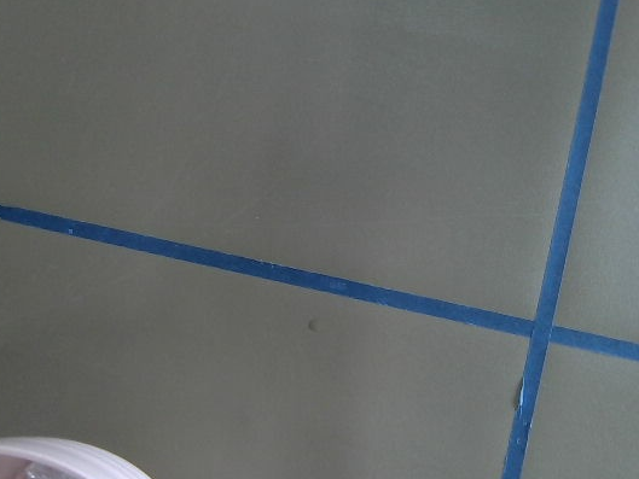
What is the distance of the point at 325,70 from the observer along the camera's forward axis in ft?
1.11

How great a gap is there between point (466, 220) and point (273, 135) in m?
0.13

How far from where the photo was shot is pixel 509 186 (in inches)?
12.85

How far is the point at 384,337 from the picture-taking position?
12.95 inches

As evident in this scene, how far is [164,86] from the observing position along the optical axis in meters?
0.35

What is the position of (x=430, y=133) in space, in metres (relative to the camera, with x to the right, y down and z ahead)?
(0.066, -0.063, 0.332)

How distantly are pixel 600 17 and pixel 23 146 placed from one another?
360mm

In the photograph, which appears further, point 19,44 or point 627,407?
point 19,44

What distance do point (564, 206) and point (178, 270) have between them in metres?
0.23

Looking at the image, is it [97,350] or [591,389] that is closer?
[591,389]

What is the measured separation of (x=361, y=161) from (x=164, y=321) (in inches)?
6.04

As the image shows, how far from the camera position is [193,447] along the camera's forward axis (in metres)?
0.34

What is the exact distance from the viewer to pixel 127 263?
34.4 cm

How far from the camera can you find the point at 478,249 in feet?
1.07

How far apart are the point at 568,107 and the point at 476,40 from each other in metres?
0.07

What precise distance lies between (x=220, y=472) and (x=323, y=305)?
0.12 metres

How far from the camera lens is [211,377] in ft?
1.10

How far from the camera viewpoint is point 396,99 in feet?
1.10

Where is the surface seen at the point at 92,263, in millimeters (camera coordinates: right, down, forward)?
(-139, 15, 345)

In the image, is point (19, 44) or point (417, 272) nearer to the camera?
point (417, 272)

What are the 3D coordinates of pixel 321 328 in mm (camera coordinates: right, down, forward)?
(1, 53, 332)
